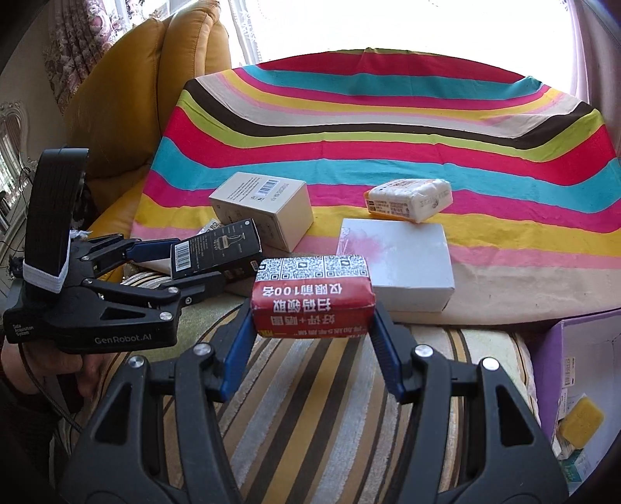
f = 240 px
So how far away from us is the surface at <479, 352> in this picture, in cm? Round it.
12
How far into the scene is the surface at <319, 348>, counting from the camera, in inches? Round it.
6
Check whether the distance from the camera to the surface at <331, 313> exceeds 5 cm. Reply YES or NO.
YES
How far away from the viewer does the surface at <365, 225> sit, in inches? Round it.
8
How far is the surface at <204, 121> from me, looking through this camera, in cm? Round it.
40
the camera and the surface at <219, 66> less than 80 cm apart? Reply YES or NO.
YES
